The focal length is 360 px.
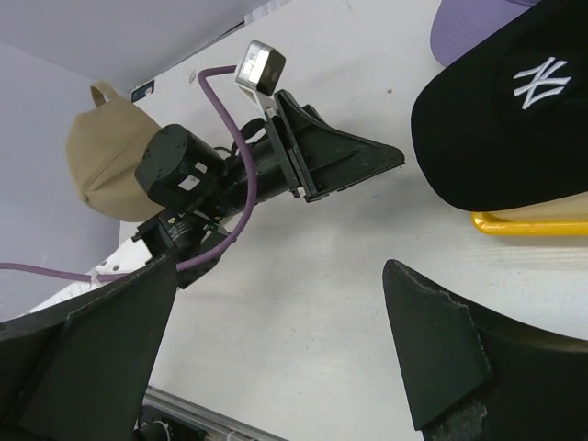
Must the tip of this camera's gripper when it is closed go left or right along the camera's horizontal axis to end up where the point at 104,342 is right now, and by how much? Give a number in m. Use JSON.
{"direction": "left", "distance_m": 0.043}

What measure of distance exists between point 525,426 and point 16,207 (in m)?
0.95

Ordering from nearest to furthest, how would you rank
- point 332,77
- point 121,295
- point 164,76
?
point 121,295 → point 332,77 → point 164,76

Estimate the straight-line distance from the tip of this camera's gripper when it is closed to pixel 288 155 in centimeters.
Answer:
19.4

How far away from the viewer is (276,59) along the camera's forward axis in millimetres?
346

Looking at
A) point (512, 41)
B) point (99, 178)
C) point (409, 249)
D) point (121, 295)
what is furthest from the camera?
point (99, 178)

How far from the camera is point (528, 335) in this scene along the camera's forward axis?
0.07m

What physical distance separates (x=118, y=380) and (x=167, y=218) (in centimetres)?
30.3

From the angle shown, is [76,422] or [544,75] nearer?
[76,422]

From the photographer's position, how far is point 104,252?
0.91 m

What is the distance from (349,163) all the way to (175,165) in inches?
5.86

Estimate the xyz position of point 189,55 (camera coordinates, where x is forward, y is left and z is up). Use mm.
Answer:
(822, 241, 392)

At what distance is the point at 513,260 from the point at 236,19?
66.0 centimetres

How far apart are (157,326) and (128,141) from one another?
0.42m

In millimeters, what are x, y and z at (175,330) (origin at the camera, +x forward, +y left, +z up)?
(707, 235, -206)

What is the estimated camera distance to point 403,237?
17.44 inches

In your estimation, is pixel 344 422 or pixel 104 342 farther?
pixel 344 422

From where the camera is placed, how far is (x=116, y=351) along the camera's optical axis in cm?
9.9

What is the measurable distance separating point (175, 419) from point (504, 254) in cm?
62.1

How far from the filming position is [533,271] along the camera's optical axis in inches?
14.03

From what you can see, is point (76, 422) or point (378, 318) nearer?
point (76, 422)

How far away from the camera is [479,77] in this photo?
0.31 m

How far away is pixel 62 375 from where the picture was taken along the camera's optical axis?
0.08 meters

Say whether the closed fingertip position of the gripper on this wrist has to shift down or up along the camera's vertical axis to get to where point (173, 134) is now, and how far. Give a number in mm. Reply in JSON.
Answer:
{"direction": "up", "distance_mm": 97}

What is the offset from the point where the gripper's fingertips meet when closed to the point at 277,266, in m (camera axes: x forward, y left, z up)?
(0.413, 0.019, -0.047)

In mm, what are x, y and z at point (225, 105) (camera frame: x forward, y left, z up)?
(686, 131, 231)

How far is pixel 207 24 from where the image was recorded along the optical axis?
72.4cm
